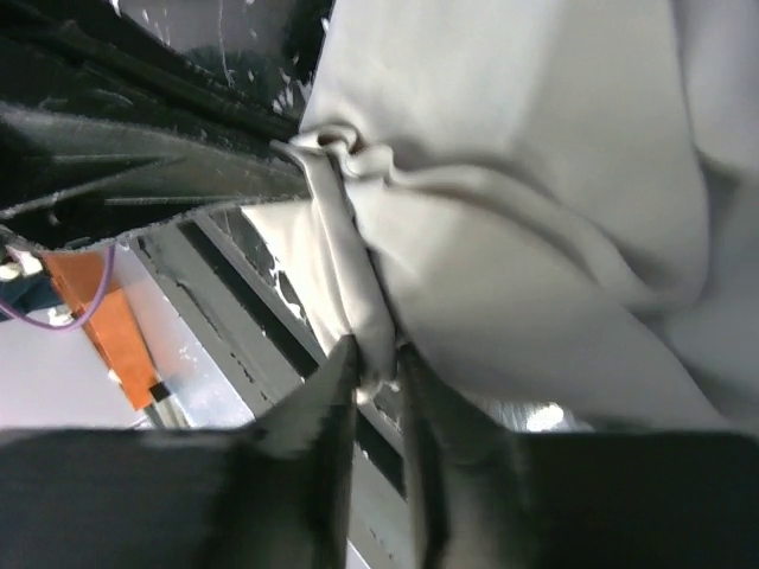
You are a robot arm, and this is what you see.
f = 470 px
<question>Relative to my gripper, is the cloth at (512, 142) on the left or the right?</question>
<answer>right</answer>
